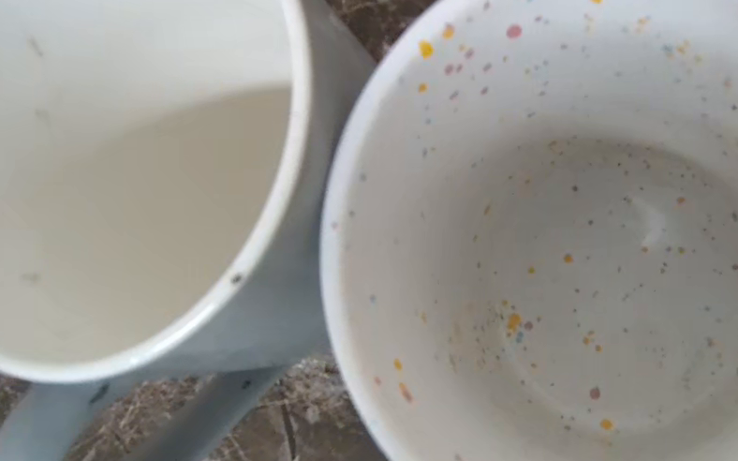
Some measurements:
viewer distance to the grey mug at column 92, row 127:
15.8cm
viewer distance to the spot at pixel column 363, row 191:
10.9cm
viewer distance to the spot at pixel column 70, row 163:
15.5cm
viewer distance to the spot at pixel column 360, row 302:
10.7cm
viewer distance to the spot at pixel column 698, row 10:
9.2cm
